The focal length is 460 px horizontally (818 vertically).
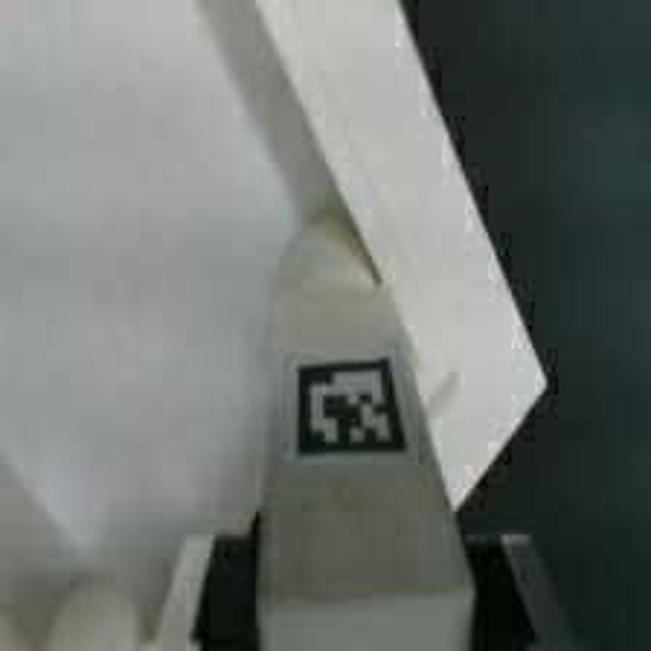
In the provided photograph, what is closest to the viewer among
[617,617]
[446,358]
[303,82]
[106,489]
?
[303,82]

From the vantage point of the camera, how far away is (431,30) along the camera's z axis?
142 millimetres

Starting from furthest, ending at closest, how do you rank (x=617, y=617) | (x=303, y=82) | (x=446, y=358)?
(x=617, y=617) > (x=446, y=358) > (x=303, y=82)

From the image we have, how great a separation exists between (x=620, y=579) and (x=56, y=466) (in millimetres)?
224

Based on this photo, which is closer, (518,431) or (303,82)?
(303,82)

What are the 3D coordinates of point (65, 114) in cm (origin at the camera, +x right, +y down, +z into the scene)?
(-7.7, -3.4, 13.4)

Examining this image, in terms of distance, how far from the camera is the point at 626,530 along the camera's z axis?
191mm

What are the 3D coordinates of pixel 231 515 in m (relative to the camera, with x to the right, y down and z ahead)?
(-0.036, 0.040, 0.166)

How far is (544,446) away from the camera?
7.02 inches

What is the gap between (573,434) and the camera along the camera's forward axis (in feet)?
0.58

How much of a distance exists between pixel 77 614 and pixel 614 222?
20.1 centimetres

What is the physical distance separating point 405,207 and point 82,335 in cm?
10.5

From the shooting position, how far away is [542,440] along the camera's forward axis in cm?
17.8

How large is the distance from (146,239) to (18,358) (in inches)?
1.88

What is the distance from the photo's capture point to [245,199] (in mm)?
143

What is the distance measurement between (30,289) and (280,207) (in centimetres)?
7.9

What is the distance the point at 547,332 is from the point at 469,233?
61 millimetres

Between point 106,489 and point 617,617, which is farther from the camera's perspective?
point 617,617

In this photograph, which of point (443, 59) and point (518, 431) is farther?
point (518, 431)

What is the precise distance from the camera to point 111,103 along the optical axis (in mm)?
134

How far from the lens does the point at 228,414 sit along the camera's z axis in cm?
15.8

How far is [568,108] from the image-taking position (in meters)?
0.15

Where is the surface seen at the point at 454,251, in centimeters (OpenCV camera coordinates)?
(3.4, -1.1, 12.6)
